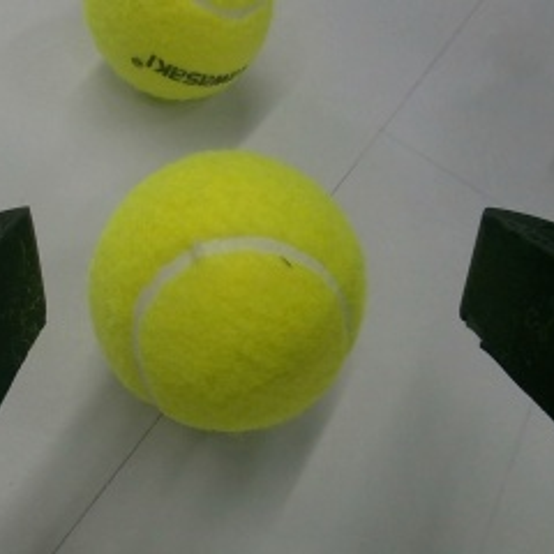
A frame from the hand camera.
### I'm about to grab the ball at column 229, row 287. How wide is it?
5.8cm

